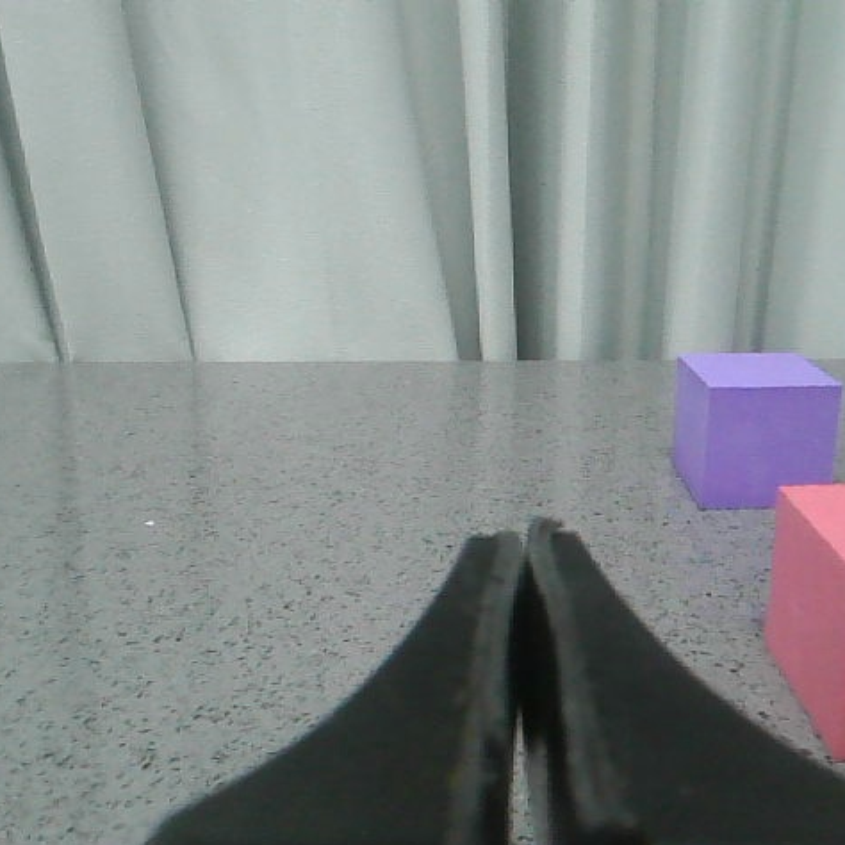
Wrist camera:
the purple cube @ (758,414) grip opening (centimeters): 8
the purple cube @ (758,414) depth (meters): 0.39
